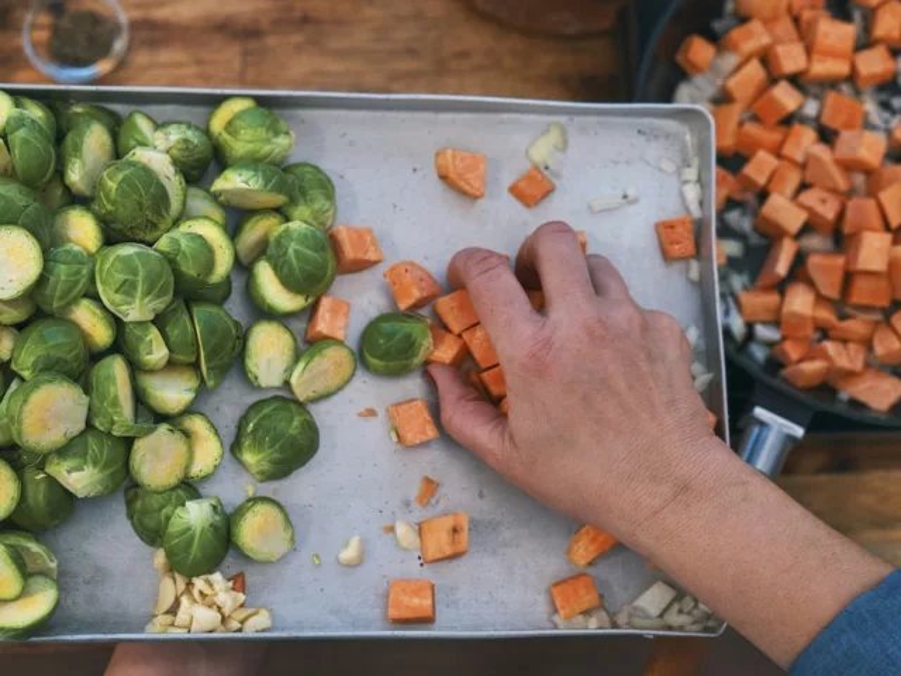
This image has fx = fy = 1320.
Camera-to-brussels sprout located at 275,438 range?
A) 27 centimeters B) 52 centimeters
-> B
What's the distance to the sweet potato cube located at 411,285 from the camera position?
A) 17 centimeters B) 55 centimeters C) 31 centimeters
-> B
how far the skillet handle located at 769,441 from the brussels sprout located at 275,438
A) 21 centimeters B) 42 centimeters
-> A
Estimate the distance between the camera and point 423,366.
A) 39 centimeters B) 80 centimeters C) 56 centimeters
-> C
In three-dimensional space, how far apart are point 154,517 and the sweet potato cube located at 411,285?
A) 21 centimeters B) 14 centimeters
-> B
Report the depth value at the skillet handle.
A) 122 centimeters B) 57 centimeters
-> B
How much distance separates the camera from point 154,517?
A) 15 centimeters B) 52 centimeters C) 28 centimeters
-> B
